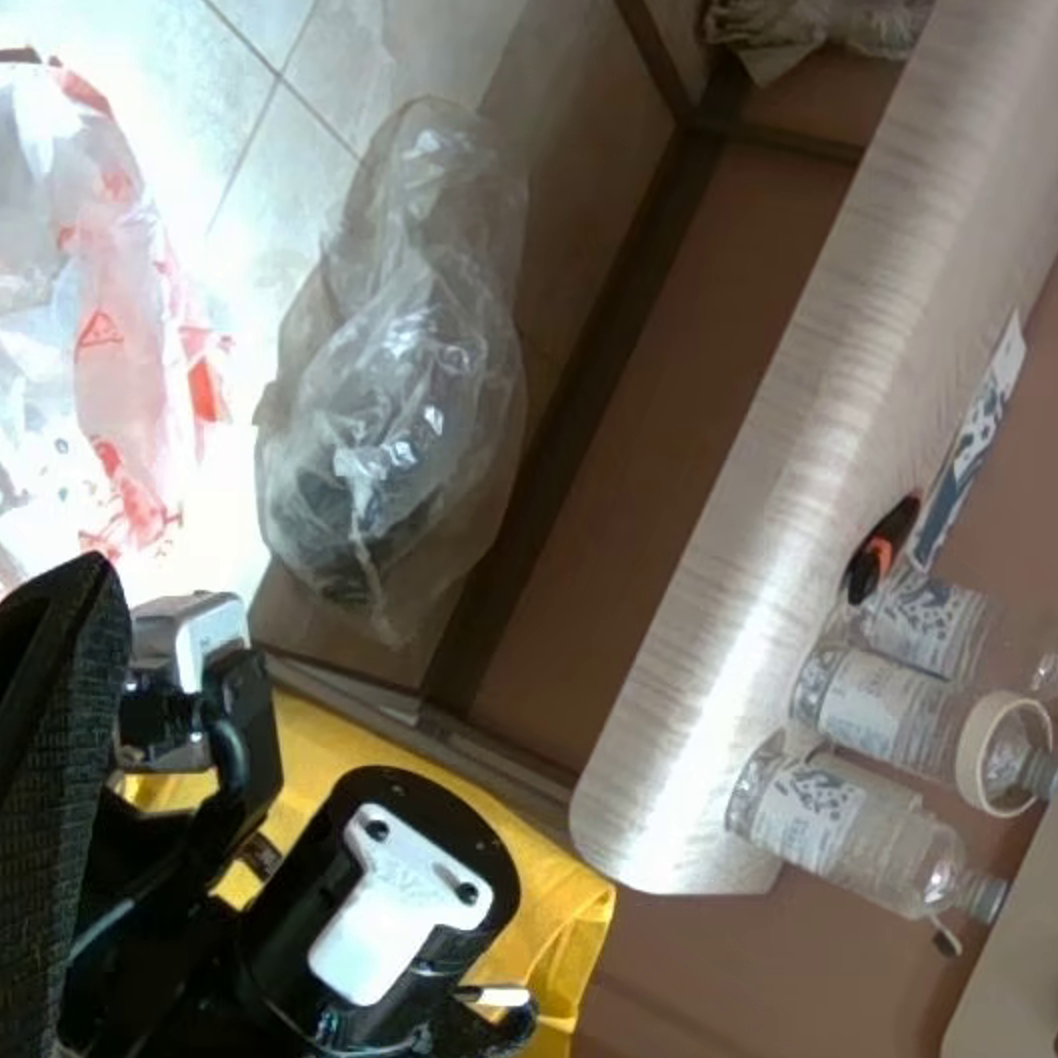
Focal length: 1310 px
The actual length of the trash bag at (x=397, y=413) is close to 359 millimetres.
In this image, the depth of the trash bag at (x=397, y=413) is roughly 862 millimetres.
